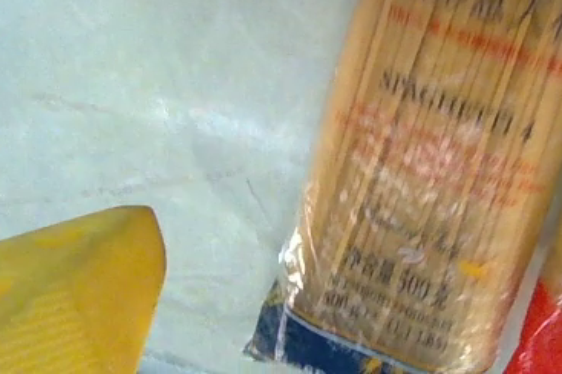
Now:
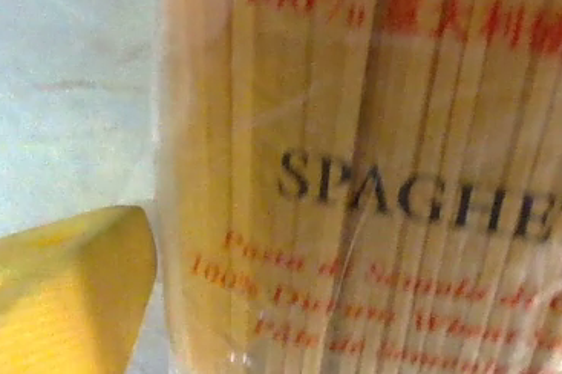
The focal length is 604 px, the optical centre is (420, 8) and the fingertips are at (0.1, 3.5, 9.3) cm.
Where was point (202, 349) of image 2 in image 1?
[325, 150]
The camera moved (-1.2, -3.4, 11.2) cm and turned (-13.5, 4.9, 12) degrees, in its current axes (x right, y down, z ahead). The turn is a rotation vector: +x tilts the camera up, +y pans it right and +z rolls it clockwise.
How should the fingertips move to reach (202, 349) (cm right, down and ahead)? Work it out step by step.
In image 1: (325, 150)
Lens distortion: small
Without the rotation = (325, 150) rotated by (13.5, -4.9, -12) degrees = (292, 29)
Shift in y = 29 - 349 = -320 px
Pixels from centre = 29 - 8 = 21 px
Depth = (focal length × move down - pixels from centre × move ahead) / shift = (604 × (-3.4) - 21 × 11.2) / (-320) = (-2053.6 - 235.2) / (-320) = -2288.8 / (-320) = 7.2 cm
Right of the camera = (x - centre x) × depth / focal length = (202 - 420) × 7.2 / 604 = -2.6 cm
Down from the camera = (y - centre y) × depth / focal length = (349 - 8) × 7.2 / 604 = 4.1 cm
From the fingertips = (right, down, depth) - fingertips = (-2.6, 4.1, 7.2) - (0.1, 3.5, 9.3) = (-2.7, 0.6, -2.1) cm
Between the fingers? maybe
